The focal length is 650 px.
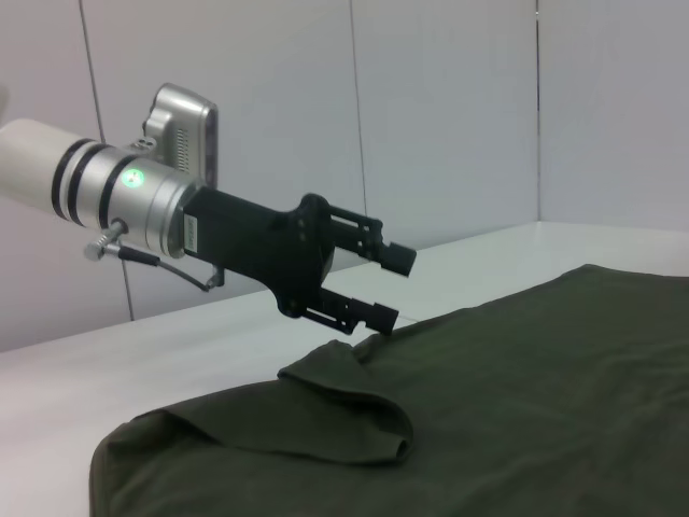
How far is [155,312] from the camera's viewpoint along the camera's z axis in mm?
891

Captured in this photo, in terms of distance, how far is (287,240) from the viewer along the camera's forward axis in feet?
1.43

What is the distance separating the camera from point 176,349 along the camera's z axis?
698mm

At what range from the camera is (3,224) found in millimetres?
778

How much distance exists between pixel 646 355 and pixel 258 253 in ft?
1.16

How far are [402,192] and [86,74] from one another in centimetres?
52.5

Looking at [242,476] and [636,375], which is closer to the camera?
[242,476]

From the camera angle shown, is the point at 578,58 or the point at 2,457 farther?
the point at 578,58

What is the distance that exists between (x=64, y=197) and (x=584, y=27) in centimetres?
99.1

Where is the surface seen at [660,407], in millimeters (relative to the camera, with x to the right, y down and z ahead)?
(220, 105, 469)

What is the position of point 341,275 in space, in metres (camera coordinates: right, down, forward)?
(-0.015, 0.023, 0.999)

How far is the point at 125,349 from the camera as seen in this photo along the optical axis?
2.334 ft

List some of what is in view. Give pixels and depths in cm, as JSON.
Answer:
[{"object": "pale wall", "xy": [431, 108], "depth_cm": 111.8}]

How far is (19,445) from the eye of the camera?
19.45 inches

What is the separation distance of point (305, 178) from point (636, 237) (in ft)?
1.81

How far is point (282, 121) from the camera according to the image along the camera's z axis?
37.99 inches

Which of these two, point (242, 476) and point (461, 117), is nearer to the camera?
point (242, 476)

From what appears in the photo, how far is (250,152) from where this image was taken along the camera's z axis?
943mm
